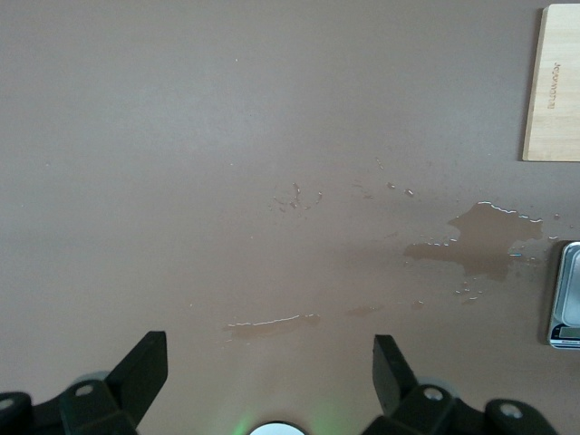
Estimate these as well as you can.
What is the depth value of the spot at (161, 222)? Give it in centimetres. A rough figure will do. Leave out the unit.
66
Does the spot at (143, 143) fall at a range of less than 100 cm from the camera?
Yes
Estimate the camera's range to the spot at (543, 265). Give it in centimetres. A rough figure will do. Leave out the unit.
63
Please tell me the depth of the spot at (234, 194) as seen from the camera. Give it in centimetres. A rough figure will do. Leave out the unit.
64
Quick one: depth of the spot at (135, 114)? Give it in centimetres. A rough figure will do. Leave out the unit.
62
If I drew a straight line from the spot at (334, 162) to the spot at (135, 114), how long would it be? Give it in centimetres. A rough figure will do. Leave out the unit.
36
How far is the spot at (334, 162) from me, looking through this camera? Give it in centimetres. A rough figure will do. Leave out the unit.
62
